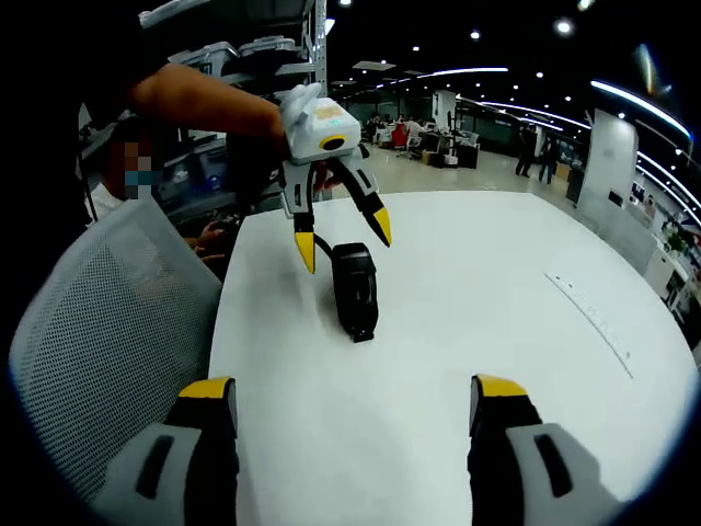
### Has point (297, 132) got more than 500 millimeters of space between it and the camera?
no

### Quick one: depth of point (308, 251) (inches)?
10.8 inches

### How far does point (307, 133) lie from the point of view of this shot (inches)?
7.5 inches

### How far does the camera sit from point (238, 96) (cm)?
21.3 centimeters

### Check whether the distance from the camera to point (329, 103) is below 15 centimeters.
no

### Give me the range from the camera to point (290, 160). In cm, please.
23.8 centimeters

